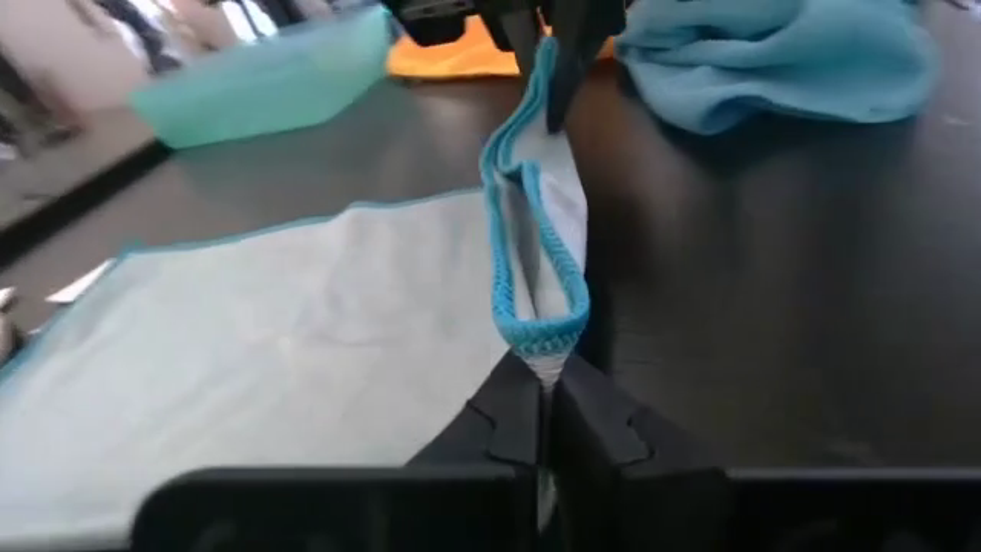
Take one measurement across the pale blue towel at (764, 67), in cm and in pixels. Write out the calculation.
Real size ≈ 17.1 cm
Edges: (629, 67), (937, 67)
Size in the image = 937 - 629 = 308 px
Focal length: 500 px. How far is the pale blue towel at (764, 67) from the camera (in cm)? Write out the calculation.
Distance = focal length × real size / size in the image = 500 × 17.1 / 308 = 27.8 cm
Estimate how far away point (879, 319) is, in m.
0.155
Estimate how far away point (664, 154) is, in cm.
27.0
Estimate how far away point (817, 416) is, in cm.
13.6
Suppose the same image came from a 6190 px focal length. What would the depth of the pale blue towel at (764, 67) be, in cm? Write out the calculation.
Distance = focal length × real size / size in the image = 6190 × 17.1 / 308 = 343.7 cm
